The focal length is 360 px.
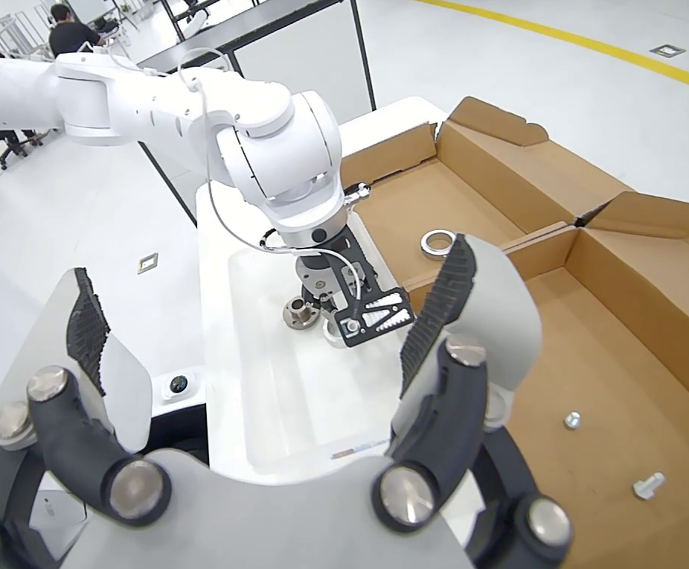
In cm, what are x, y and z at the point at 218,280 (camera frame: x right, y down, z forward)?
(-23.2, -0.4, 61.8)

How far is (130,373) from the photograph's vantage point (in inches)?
20.11

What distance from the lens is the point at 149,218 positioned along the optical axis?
6.730ft

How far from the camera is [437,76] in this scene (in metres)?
2.314

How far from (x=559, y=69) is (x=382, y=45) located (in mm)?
1446

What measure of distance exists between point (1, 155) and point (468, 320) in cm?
614.3

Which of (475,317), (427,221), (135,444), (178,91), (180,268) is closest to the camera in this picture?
(475,317)

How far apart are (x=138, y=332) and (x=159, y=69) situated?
3.586ft

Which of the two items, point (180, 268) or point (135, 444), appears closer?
point (135, 444)

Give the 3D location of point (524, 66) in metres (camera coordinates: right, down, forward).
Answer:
(1.054, -1.271, 2.141)

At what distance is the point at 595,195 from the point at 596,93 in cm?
179.4

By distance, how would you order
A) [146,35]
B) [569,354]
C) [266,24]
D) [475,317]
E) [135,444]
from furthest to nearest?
[146,35], [266,24], [135,444], [569,354], [475,317]

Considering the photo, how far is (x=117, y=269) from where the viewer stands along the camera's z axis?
1.809m

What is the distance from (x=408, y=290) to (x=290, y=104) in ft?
0.821

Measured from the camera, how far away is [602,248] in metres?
0.434

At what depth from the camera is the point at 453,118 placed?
0.664 m

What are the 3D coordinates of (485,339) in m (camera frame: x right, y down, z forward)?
(0.030, 0.012, 0.085)

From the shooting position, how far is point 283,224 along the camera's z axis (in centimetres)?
34.0

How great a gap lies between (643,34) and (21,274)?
162.07 inches

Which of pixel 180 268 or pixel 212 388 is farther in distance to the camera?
pixel 180 268

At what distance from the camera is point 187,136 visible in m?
0.293

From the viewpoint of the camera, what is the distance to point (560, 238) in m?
0.459

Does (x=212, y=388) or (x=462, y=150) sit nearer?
(x=212, y=388)
